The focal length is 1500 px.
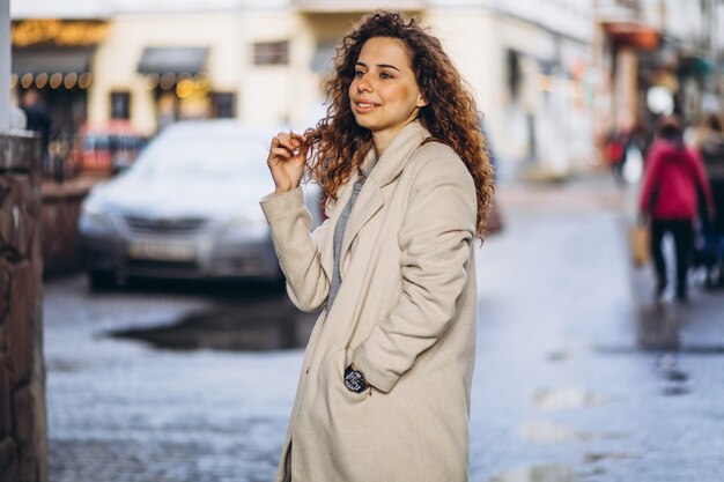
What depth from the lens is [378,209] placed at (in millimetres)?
3787

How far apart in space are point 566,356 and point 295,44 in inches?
1258

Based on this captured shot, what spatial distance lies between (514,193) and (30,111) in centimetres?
1549

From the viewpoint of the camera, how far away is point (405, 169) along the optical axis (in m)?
3.82

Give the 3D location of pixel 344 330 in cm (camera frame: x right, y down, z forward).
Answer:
(-4, 22, 374)

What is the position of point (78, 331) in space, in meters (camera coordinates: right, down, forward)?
(-2.25, 0.72, 11.93)

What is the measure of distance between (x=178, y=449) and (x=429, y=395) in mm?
3747

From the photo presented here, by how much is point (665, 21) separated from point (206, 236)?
175 ft

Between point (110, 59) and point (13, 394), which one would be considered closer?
point (13, 394)

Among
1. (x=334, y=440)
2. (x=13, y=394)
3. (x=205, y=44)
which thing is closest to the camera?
(x=334, y=440)

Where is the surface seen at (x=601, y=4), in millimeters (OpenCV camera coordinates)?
(8582, -8479, 53812)

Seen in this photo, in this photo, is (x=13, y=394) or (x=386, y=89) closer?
(x=386, y=89)

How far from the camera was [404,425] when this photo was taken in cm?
370

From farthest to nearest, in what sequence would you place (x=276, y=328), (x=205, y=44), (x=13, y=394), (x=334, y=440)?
(x=205, y=44) > (x=276, y=328) > (x=13, y=394) > (x=334, y=440)

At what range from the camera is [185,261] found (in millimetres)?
14250

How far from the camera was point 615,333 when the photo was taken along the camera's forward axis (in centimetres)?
1150

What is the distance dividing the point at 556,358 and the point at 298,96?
31695mm

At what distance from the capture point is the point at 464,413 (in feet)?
12.4

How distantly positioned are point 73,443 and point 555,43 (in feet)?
141

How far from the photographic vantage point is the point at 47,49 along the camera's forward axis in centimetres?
4269

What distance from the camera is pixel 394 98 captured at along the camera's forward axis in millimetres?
3889

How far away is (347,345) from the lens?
147 inches
